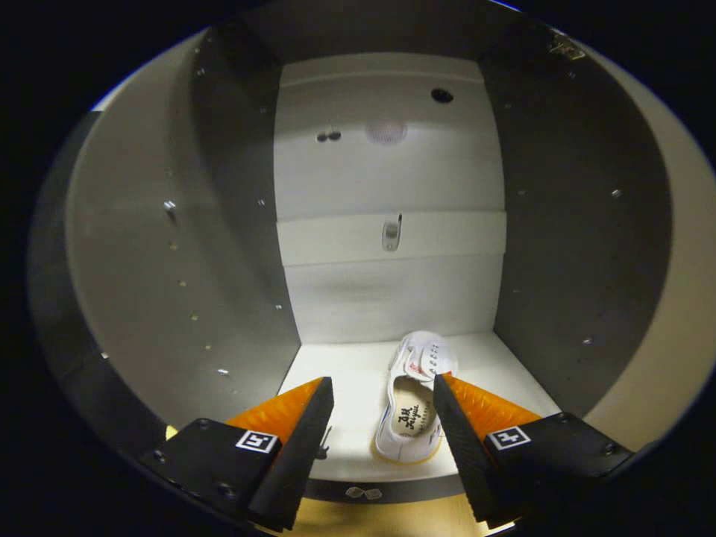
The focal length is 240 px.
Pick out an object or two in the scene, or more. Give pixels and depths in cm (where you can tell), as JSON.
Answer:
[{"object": "single white shoe", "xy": [412, 406]}, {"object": "shoe cabinet", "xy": [349, 358], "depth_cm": 35.2}, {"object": "back panel", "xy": [390, 298], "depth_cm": 36.7}]

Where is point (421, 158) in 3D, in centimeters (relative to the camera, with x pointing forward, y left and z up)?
(30.8, -8.6, 18.1)

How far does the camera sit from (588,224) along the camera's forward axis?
149 mm

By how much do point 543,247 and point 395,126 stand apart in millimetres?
277

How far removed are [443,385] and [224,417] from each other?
186mm

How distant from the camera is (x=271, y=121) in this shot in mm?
286

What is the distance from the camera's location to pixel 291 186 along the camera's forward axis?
1.077 feet

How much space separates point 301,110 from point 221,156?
0.189m

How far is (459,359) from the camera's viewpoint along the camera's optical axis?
1.035 ft

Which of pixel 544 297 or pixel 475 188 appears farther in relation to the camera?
pixel 475 188

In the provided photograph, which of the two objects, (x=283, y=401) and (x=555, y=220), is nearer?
(x=283, y=401)

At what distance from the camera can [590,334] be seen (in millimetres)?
146

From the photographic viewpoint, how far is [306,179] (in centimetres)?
32.5

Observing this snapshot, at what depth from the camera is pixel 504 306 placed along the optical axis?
1.100 feet

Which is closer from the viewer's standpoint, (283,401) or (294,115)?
(283,401)

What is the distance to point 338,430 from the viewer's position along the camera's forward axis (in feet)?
0.688

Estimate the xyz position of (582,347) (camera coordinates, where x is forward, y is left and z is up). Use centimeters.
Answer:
(15.4, -22.2, -8.9)

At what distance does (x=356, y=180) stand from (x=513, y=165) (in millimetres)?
228
